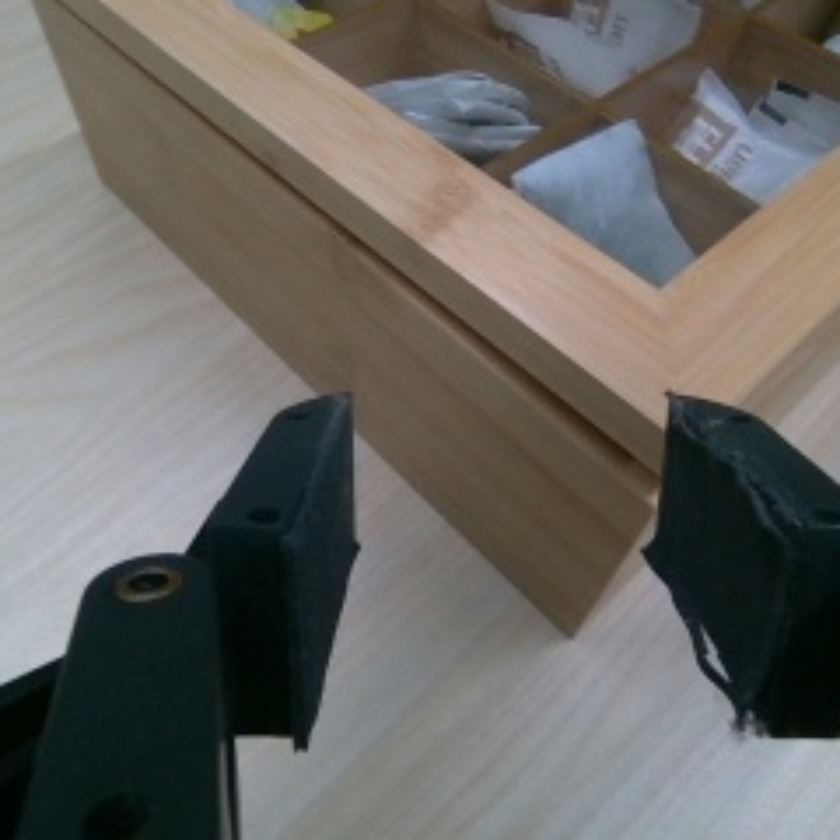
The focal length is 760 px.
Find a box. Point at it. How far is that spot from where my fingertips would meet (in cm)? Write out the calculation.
Where the fingertips would meet: pixel (512, 470), depth ≈ 11.4 cm
Box: pixel (428, 299), depth ≈ 15.4 cm
Ahead = object depth - fingertip depth = 15.4 - 11.4 = 4.0 cm
Right of the fingertips ≈ -1.4 cm
Down from the fingertips ≈ -3.2 cm
Distance = √(ahead² + right² + down²) = √(4.0² + (-1.4)² + (-3.2)²) = 5.3 cm
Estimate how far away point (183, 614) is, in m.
0.07
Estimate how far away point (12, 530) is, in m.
0.20
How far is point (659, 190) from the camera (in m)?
0.19
